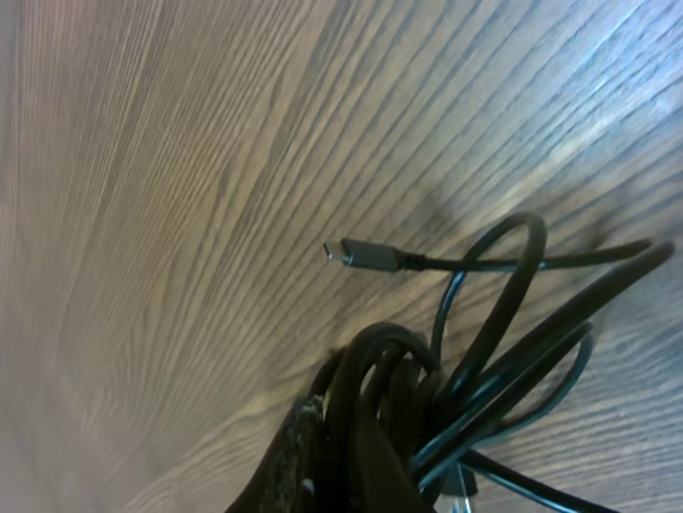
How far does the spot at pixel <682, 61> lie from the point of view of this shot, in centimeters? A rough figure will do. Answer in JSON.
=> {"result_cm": 14}
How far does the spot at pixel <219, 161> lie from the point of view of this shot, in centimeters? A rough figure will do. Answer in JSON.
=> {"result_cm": 28}
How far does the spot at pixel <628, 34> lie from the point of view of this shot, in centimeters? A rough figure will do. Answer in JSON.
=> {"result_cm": 14}
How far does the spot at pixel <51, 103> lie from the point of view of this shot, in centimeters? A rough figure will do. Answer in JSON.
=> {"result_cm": 39}
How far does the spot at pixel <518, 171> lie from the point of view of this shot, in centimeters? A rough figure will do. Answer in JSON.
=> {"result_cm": 18}
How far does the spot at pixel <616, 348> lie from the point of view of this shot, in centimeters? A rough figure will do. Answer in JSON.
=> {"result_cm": 17}
